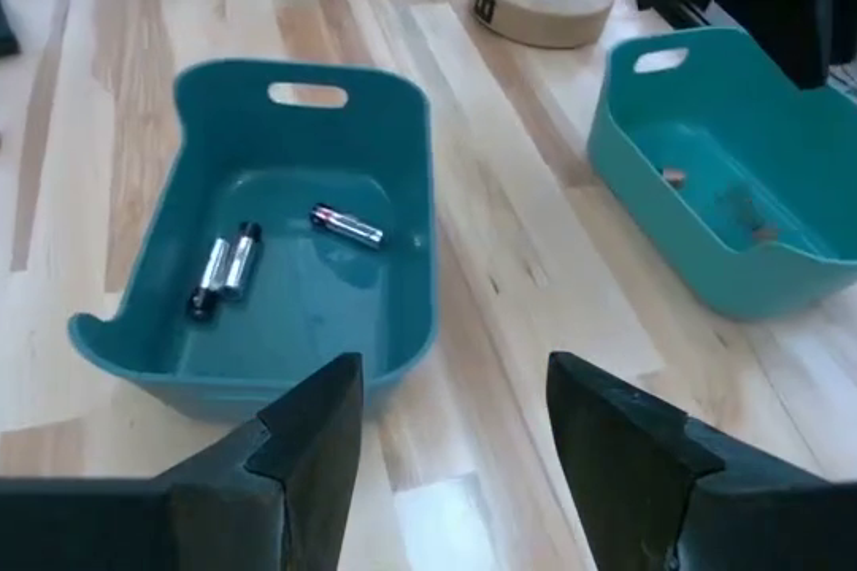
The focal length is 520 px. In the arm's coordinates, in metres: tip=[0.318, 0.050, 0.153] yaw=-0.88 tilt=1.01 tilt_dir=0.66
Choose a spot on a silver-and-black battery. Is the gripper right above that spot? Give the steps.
Silver-and-black battery: pixel (200, 308)
Going straight down, the gripper lands at: (405, 539)
Offset right in the picture ≈ -0.113 m
Offset up in the picture ≈ 0.109 m
Picture right, in the arm's axes = (cos(yaw), sin(yaw)) = (cos(-0.88), sin(-0.88)) = (0.637, -0.771)
Picture up, in the arm's axes = (-sin(yaw), cos(yaw)) = (0.771, 0.637)
Move = offset right * picture right + offset up * picture up = -0.113 * (0.637, -0.771) + 0.109 * (0.771, 0.637) = (0.012, 0.157) m
Target = tip + move = (0.318, 0.050) + (0.012, 0.157) = (0.330, 0.207) m
Length of the move = sqrt(0.012^2 + 0.157^2) = 0.157 m
Lined up (within 0.02 m)? 0.157 >= 0.02, so no
